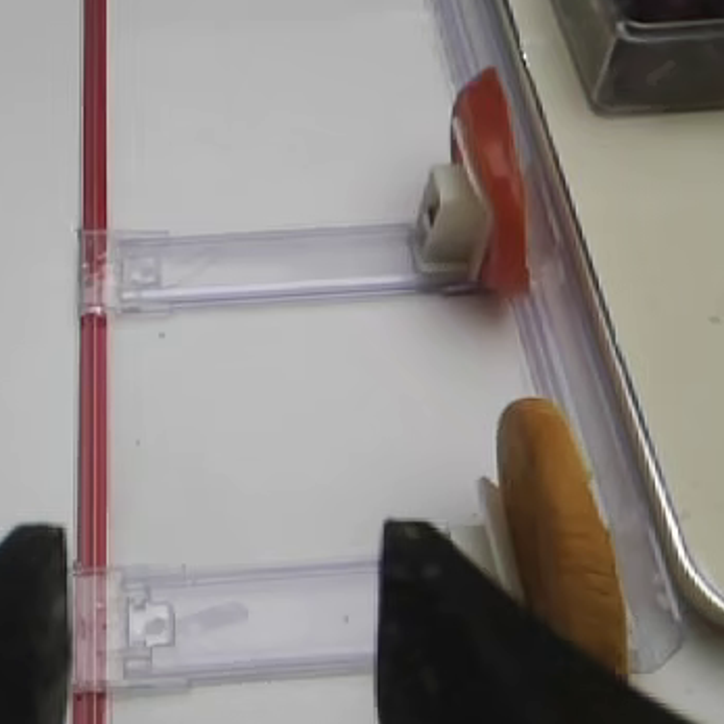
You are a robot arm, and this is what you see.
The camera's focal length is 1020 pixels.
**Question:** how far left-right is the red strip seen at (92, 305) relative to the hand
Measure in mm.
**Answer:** 47 mm left.

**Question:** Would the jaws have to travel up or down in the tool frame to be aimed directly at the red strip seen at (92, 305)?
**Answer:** Down.

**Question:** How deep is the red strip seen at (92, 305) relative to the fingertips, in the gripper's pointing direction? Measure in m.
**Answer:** Roughly 0.27 m.

